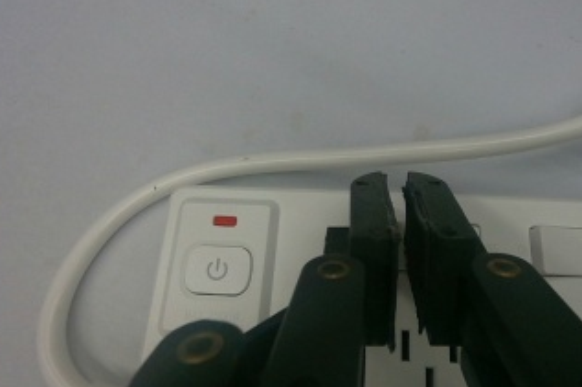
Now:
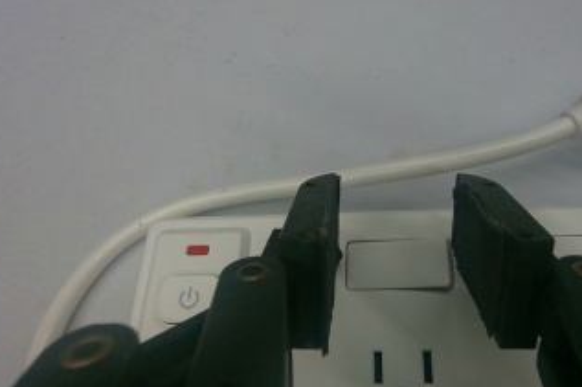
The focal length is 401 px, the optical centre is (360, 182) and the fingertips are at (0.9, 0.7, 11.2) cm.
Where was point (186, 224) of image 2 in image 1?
[211, 193]
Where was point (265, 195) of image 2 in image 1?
[286, 166]
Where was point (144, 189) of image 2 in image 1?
[156, 151]
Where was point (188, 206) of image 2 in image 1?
[206, 172]
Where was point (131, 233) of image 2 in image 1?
[145, 197]
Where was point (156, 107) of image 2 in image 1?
[168, 63]
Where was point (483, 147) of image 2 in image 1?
[511, 136]
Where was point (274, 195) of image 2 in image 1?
[296, 167]
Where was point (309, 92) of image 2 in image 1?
[331, 61]
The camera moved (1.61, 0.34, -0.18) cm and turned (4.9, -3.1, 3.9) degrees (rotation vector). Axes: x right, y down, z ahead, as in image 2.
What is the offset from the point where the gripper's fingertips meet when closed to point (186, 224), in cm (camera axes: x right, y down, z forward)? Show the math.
Match in image 1: (211, 193)
Lens distortion: small
Without the rotation = (211, 193) rotated by (-4.9, 3.1, -3.9) degrees = (237, 236)
Shift in x = 237 - 186 = 51 px
Pixels from centre = 237 - 360 = -123 px
Depth = (focal length * move right - pixels from centre * move ahead) / shift = (401 * 1.61 - (-123) * (-0.18)) / 51 = (645.61 - 22.14) / 51 = 623.47 / 51 = 12.2 cm
Right of the camera = (x - centre x) * depth / focal length = (186 - 360) * 12.2 / 401 = -5.3 cm
Down from the camera = (y - centre y) * depth / focal length = (224 - 182) * 12.2 / 401 = 1.3 cm
Offset = (right, down, depth) - fingertips = (-5.3, 1.3, 12.2) - (0.9, 0.7, 11.2) = (-6.2, 0.6, 1.0) cm
If I closed now, would that point be between the fingertips? no
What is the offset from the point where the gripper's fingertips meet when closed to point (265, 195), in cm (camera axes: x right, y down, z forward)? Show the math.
Match in image 1: (286, 166)
Lens distortion: small
Without the rotation = (286, 166) rotated by (-4.9, 3.1, -3.9) degrees = (308, 205)
Shift in x = 308 - 265 = 43 px
Pixels from centre = 308 - 360 = -52 px
Depth = (focal length * move right - pixels from centre * move ahead) / shift = (401 * 1.61 - (-52) * (-0.18)) / 43 = (645.61 - 9.36) / 43 = 636.25 / 43 = 14.8 cm
Right of the camera = (x - centre x) * depth / focal length = (265 - 360) * 14.8 / 401 = -3.5 cm
Down from the camera = (y - centre y) * depth / focal length = (195 - 182) * 14.8 / 401 = 0.5 cm
Offset = (right, down, depth) - fingertips = (-3.5, 0.5, 14.8) - (0.9, 0.7, 11.2) = (-4.4, -0.2, 3.6) cm
If I closed now, would that point be between the fingertips? no
